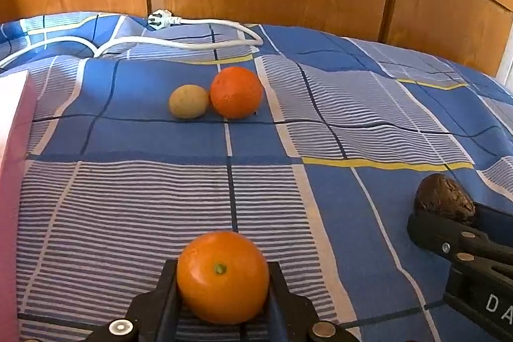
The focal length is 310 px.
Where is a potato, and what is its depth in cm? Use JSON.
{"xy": [189, 102], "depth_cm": 20.3}
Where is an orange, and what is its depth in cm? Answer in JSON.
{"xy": [223, 284], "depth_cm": 9.2}
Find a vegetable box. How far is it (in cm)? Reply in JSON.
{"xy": [7, 163], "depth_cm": 13.0}
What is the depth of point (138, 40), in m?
0.26
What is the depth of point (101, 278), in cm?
11.8
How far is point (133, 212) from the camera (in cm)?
14.7
